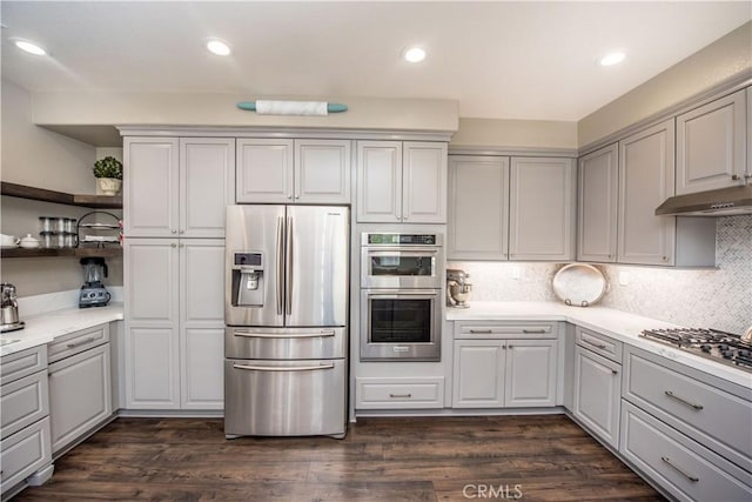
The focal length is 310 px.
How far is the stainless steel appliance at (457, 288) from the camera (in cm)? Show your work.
Opposite edges: (459, 269), (459, 307)
Actual size ~ 36.2 cm
Size in the image = 307 - 269 = 38 px
Depth = focal length * actual size / size in the image = 310 * 36.2 / 38 = 295.3 cm
